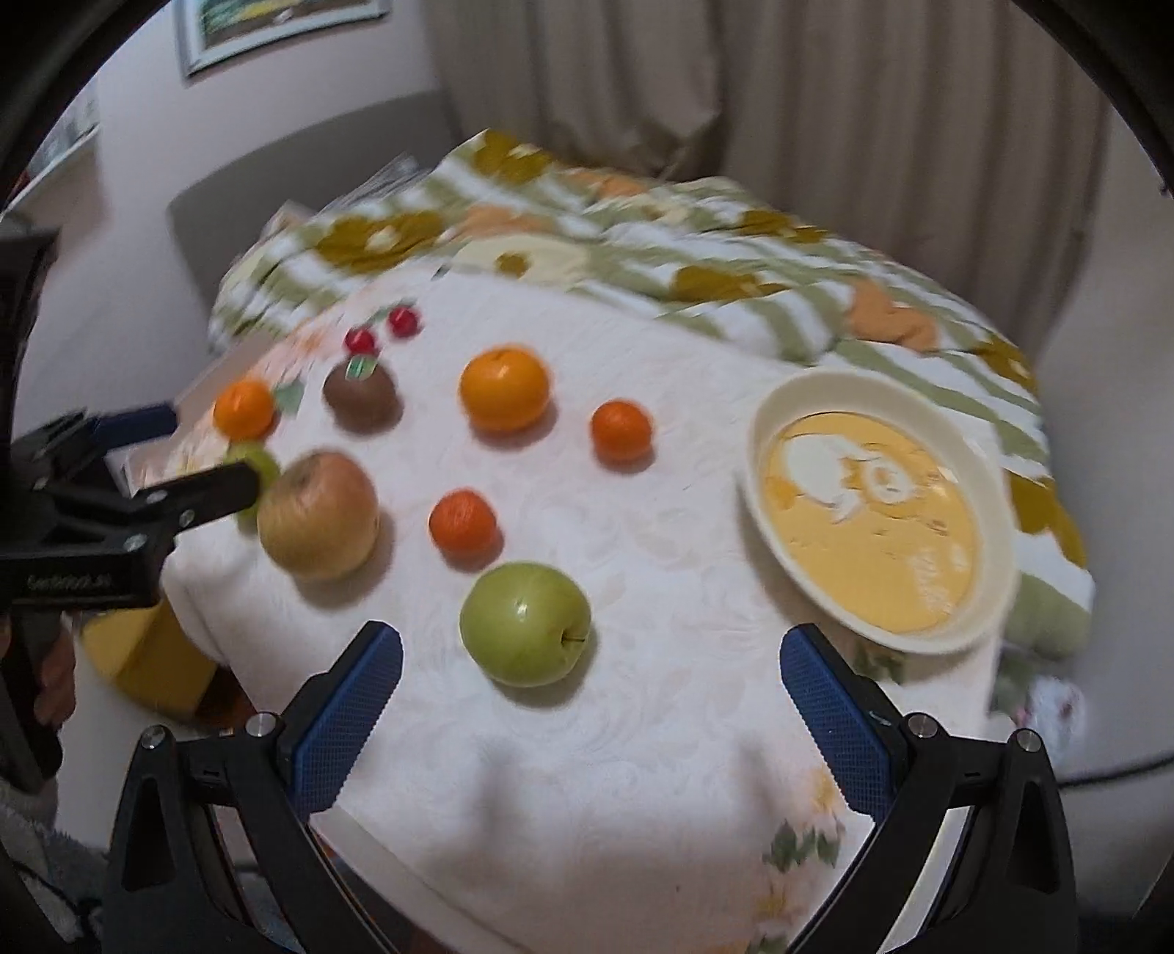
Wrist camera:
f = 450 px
Q: How wide is the green apple at x=523, y=617, so I know how far to open the claw, in cm?
A: Roughly 5.2 centimetres
